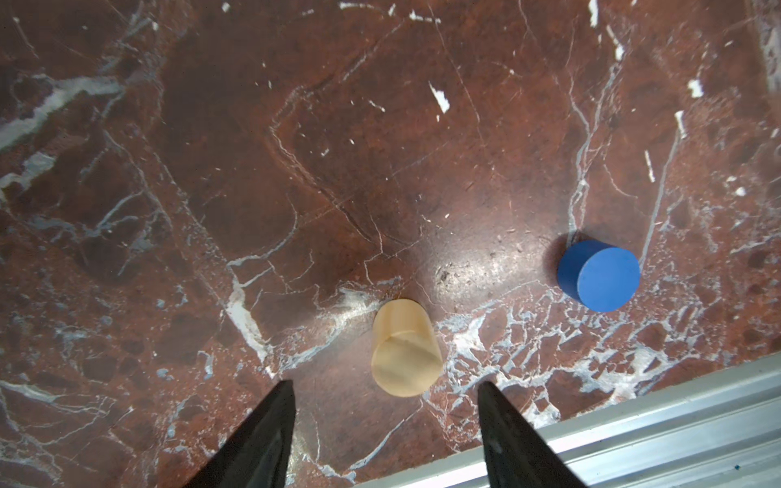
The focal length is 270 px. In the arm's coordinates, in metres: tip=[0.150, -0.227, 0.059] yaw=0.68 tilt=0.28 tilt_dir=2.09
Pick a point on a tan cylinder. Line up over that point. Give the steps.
Tan cylinder: at (406, 349)
Where the gripper would land: (384, 361)
Offset right in the picture ≈ 0.009 m
Offset up in the picture ≈ 0.006 m
Picture right, in the arm's axes = (cos(yaw), sin(yaw)) = (cos(0.68), sin(0.68)) = (0.778, 0.629)
Picture up, in the arm's axes = (-sin(yaw), cos(yaw)) = (-0.629, 0.778)
Move = offset right * picture right + offset up * picture up = 0.009 * (0.778, 0.629) + 0.006 * (-0.629, 0.778) = (0.003, 0.010) m
Target = tip + move = (0.150, -0.227) + (0.003, 0.010) = (0.153, -0.217) m
Length of the move = sqrt(0.003^2 + 0.010^2) = 0.010 m
Lined up to begin with (within 0.02 m)? 0.010 < 0.02, so yes
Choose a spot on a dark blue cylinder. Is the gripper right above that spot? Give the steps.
Dark blue cylinder: at (598, 275)
Where the gripper would land: (384, 361)
Offset right in the picture ≈ 0.100 m
Offset up in the picture ≈ 0.031 m
Picture right, in the arm's axes = (cos(yaw), sin(yaw)) = (cos(0.68), sin(0.68)) = (0.778, 0.629)
Picture up, in the arm's axes = (-sin(yaw), cos(yaw)) = (-0.629, 0.778)
Move = offset right * picture right + offset up * picture up = 0.100 * (0.778, 0.629) + 0.031 * (-0.629, 0.778) = (0.058, 0.087) m
Target = tip + move = (0.150, -0.227) + (0.058, 0.087) = (0.208, -0.140) m
Length of the move = sqrt(0.058^2 + 0.087^2) = 0.105 m
Lined up (within 0.02 m)? 0.105 >= 0.02, so no
